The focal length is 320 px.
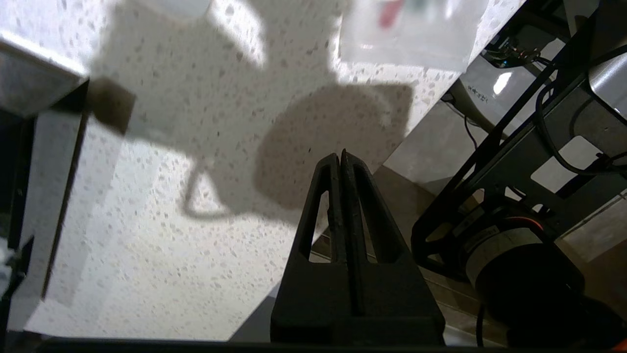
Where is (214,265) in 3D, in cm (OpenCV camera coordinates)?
(-7.9, 7.0, 25.6)

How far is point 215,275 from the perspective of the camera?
0.264 metres

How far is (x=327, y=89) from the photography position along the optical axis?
0.178 metres

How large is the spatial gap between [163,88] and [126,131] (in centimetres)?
3.7

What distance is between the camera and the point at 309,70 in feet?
0.560

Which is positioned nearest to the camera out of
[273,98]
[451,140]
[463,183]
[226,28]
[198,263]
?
[226,28]

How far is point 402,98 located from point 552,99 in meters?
0.174

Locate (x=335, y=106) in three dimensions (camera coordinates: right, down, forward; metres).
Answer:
(0.013, -0.041, 0.183)

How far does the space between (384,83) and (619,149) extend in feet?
0.895

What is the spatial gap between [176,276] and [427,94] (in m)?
0.233

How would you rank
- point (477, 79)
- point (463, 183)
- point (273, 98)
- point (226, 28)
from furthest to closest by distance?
point (477, 79)
point (463, 183)
point (273, 98)
point (226, 28)

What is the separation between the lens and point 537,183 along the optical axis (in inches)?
12.47

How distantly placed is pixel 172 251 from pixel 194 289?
4.8 cm

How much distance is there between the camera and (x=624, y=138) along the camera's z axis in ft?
0.934

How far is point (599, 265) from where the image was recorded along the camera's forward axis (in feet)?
5.089

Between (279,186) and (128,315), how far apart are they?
0.659ft

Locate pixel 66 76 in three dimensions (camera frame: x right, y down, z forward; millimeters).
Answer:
(-122, -51, 157)

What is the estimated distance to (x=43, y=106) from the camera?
0.132 metres

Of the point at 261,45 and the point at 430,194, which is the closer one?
the point at 261,45

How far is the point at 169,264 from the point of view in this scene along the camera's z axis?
25.2 cm

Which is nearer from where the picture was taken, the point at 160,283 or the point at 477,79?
the point at 160,283

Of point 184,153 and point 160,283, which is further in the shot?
point 160,283

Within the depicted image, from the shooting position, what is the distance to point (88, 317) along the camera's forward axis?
0.942 feet
